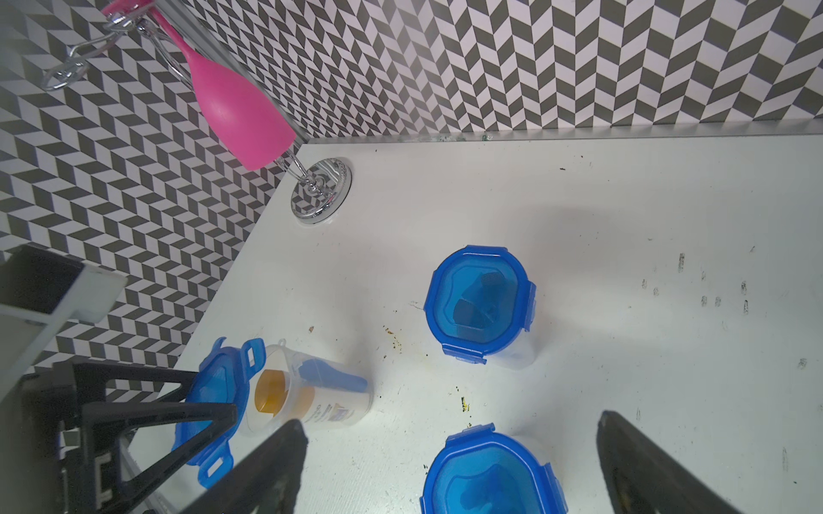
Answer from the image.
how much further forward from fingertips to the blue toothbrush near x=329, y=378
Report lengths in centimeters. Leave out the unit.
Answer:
17
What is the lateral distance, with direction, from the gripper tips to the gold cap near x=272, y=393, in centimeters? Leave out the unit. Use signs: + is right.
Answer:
-18
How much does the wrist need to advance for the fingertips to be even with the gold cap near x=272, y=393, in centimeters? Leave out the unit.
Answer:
16
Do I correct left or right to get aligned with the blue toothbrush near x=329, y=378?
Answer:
left
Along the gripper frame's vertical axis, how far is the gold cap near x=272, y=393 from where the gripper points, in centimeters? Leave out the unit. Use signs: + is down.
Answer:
16
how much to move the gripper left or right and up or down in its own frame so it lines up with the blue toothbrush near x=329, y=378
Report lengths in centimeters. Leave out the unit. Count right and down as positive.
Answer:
[-12, 16]
